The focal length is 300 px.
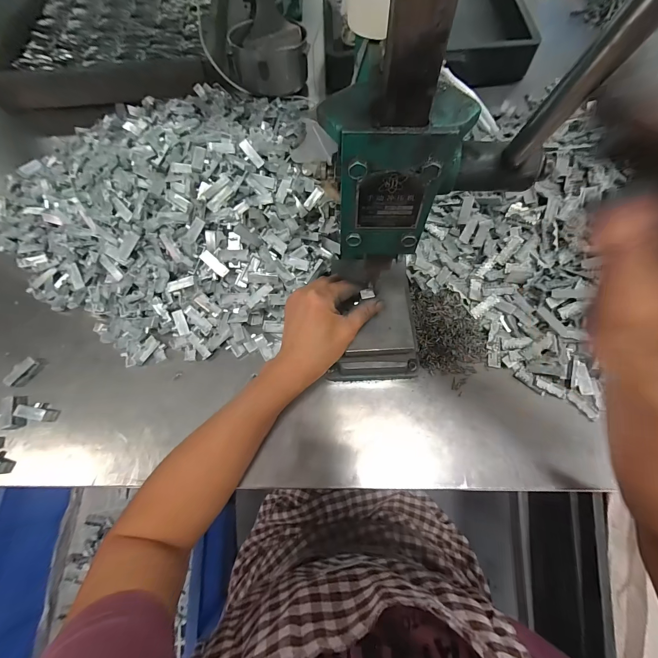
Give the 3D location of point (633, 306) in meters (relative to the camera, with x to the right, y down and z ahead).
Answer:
(0.135, -0.010, 0.132)

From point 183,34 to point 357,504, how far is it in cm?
93.9

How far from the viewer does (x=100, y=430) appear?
13.59 inches

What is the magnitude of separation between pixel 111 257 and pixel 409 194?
1.262 ft

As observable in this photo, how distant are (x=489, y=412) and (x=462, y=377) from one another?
0.157 ft

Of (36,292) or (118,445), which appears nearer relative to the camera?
(118,445)

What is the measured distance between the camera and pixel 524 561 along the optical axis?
0.605 metres

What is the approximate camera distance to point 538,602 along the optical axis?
56.3 centimetres

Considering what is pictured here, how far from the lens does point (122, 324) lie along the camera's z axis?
38.4cm

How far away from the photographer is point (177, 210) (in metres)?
0.362

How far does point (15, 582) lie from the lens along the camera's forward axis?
49.9 cm

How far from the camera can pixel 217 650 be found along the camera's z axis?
206 millimetres

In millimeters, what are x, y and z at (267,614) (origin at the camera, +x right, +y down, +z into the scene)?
(-43, 203, 212)

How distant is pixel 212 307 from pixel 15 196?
15.83 inches

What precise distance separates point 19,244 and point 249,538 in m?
0.555

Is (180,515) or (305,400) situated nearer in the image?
(180,515)

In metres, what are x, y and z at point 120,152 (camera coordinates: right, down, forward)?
(-0.282, -0.239, 0.405)

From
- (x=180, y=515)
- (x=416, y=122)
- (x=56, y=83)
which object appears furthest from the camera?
(x=56, y=83)

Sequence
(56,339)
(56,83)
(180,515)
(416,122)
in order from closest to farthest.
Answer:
(416,122) < (180,515) < (56,339) < (56,83)

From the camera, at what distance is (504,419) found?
1.109ft

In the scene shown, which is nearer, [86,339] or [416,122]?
[416,122]

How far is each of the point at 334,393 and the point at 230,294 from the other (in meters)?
0.179

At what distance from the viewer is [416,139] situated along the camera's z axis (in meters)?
0.142
